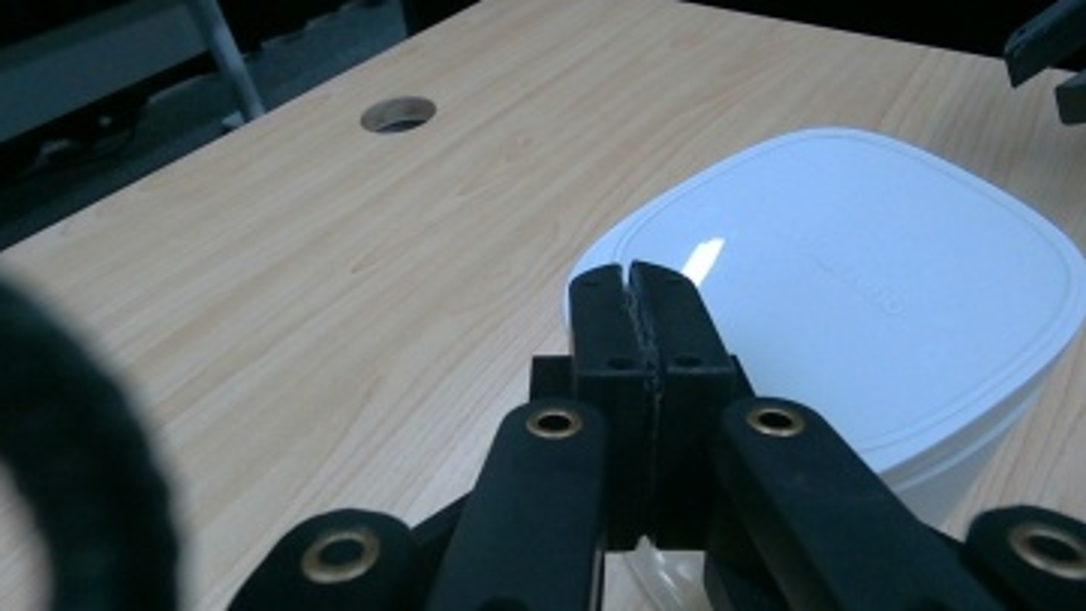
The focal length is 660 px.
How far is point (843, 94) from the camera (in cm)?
41.1
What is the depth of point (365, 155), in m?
0.393
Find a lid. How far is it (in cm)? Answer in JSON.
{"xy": [897, 290], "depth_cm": 10.7}
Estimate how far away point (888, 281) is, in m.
0.109
